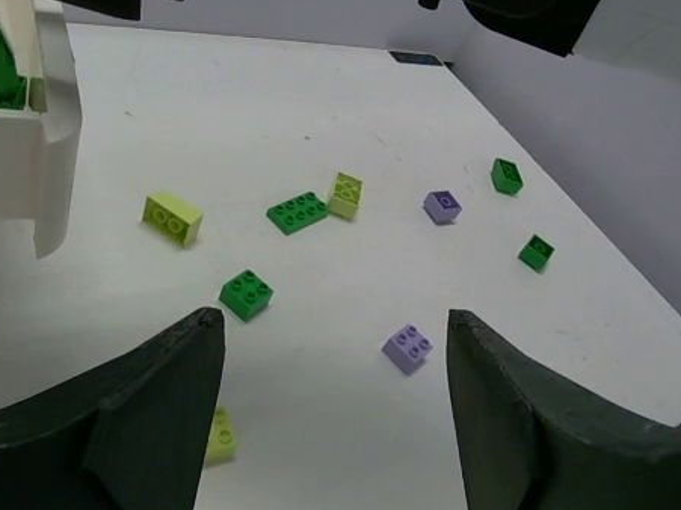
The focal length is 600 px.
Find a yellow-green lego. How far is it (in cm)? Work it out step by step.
Pixel: (169, 211)
Opposite edges: (147, 199), (196, 231)
Apparent span = √((196 − 147)² + (231 − 199)²) = 59 px
Physical span ≈ 5.2 cm
Distance from the camera = focal length × physical span / apparent span = 600 × 5.2 / 59 = 52.9 cm
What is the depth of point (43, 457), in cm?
6.6
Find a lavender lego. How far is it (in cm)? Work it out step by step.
Pixel: (406, 347)
Opposite edges: (395, 335), (422, 362)
Apparent span = √((422 − 395)² + (362 − 335)²) = 38 px
Physical span ≈ 3.4 cm
Distance from the camera = focal length × physical span / apparent span = 600 × 3.4 / 38 = 53.7 cm
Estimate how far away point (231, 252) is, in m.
0.553
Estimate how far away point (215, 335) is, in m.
0.142
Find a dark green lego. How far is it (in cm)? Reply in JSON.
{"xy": [508, 181], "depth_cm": 80.8}
